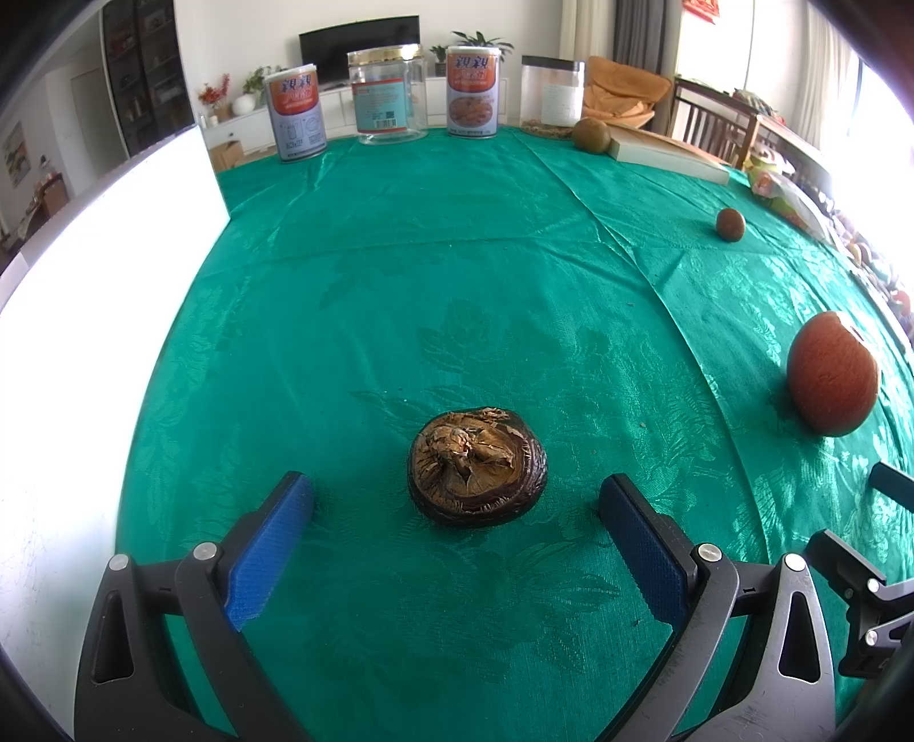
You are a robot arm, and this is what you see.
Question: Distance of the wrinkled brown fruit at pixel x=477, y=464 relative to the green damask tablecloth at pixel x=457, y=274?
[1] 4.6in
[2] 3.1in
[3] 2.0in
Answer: 1

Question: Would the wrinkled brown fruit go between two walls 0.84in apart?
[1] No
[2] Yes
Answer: 1

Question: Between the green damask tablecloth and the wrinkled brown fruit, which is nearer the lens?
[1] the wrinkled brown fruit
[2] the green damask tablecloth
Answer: 1

